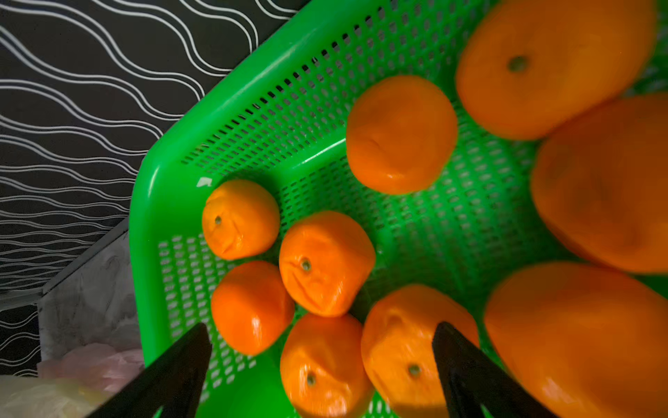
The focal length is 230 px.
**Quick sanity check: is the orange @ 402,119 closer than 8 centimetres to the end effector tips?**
no

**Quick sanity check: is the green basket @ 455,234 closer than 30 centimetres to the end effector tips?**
yes

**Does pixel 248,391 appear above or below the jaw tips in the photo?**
below

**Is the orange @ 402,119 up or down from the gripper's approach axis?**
up

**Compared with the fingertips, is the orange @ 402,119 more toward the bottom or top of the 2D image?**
top

